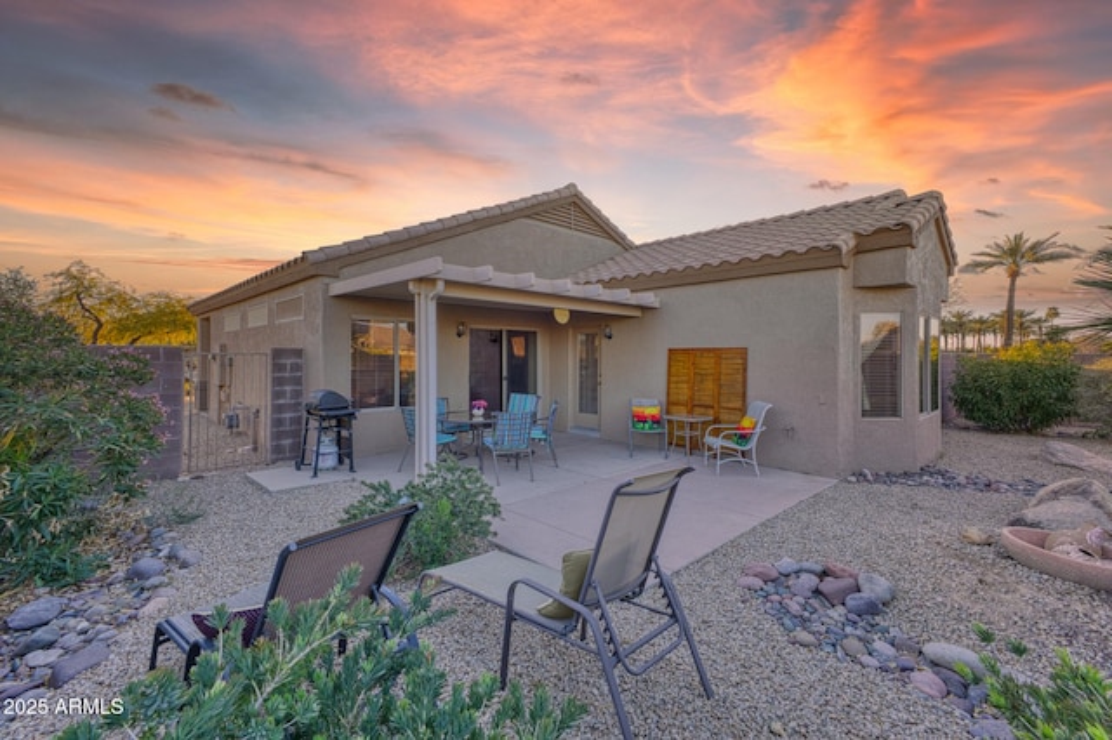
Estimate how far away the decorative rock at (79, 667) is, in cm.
292.2
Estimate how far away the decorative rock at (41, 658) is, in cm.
306.2
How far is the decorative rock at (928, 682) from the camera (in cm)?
280.1
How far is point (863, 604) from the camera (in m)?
3.631
